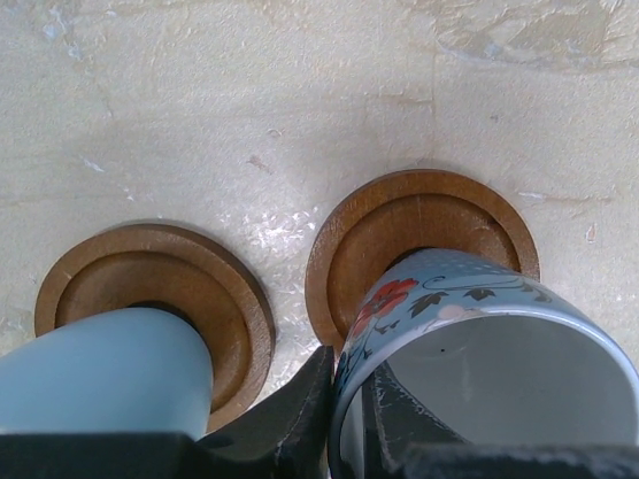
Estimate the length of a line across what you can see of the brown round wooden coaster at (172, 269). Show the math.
True span ≈ 10.3 cm
Opposite edges: (66, 255), (268, 367)
Apparent span = √((268 − 66)² + (367 − 255)²) = 231 px
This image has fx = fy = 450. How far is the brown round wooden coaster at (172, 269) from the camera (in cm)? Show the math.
Depth = focal length × true span / apparent span = 450 × 10.3 / 231 = 20.1 cm
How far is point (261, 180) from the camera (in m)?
0.200
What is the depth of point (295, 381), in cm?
10.8
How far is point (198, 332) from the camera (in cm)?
21.2
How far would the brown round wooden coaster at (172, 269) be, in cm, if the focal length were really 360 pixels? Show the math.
Depth = focal length × true span / apparent span = 360 × 10.3 / 231 = 16.1 cm
